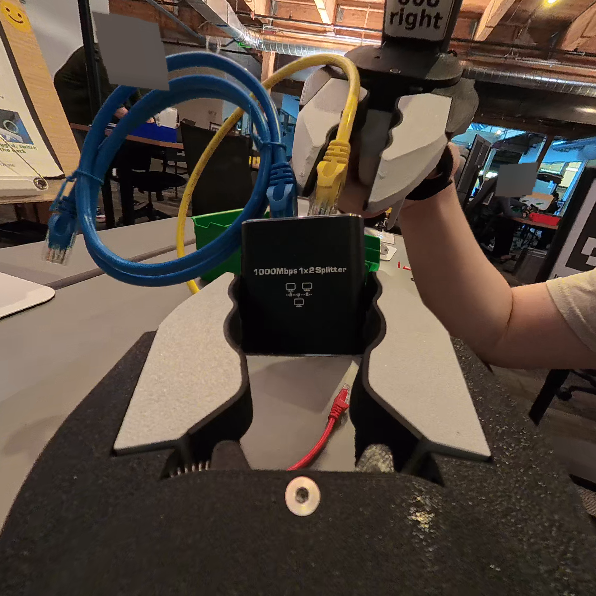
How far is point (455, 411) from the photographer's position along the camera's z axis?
2.66 inches

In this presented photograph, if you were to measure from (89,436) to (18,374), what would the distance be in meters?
0.28

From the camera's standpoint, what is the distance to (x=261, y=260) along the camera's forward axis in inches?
4.70

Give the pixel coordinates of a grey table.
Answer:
(36,352)

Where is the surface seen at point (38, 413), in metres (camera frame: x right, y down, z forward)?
(-0.198, 0.088, 0.228)

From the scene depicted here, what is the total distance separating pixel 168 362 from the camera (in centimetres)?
8.1

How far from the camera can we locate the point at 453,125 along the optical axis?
0.14 meters

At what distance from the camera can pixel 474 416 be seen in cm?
6.6

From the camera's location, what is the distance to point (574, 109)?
4.58 meters

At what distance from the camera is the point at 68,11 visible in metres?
3.89

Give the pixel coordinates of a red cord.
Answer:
[334, 419]

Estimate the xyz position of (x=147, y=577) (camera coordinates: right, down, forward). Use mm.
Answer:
(-21, 39, 42)

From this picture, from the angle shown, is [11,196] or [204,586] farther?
[11,196]

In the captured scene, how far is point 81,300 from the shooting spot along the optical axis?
0.38 meters

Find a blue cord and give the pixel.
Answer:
[283, 183]

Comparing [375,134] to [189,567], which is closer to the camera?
[189,567]

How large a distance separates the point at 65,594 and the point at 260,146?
14.6cm

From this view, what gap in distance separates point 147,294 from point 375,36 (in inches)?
242.61

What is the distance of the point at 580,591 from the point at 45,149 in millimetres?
477

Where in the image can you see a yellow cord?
(328, 177)
